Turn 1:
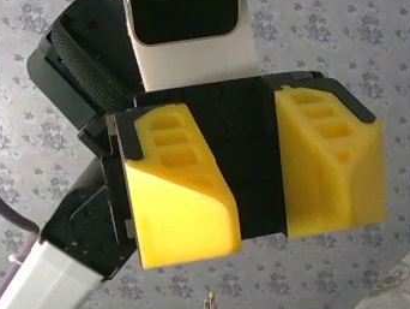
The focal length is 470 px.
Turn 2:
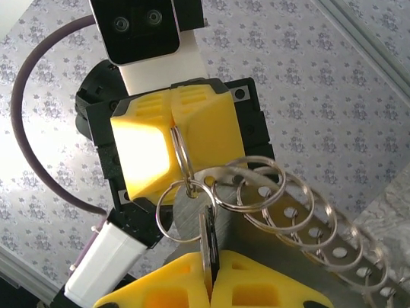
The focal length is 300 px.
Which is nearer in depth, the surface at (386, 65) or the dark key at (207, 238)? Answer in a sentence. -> The dark key at (207, 238) is the nearer one.
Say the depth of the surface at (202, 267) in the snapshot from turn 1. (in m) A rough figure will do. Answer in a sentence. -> The surface at (202, 267) in the snapshot from turn 1 sits about 0.80 m away.
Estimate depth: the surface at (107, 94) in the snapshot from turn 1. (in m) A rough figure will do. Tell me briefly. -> Roughly 0.26 m.
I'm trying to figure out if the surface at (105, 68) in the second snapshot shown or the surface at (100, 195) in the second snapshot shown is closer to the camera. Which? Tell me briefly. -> Closer: the surface at (105, 68) in the second snapshot shown
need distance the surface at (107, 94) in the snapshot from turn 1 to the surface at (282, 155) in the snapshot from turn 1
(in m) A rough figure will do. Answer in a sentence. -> My estimate is 0.12 m.
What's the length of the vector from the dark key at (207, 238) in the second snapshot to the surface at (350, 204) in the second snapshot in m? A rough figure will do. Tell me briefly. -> About 0.84 m.
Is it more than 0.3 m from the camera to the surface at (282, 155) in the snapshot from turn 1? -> No
